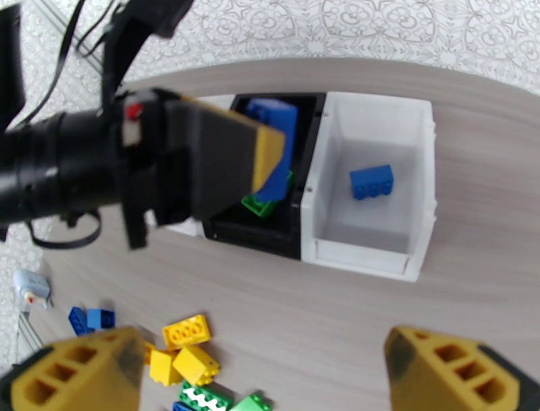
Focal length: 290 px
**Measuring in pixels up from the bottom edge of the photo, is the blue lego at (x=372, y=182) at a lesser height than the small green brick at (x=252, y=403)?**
no

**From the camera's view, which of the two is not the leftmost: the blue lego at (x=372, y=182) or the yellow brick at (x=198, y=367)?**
the blue lego

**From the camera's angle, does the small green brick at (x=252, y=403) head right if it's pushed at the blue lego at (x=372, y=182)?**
yes

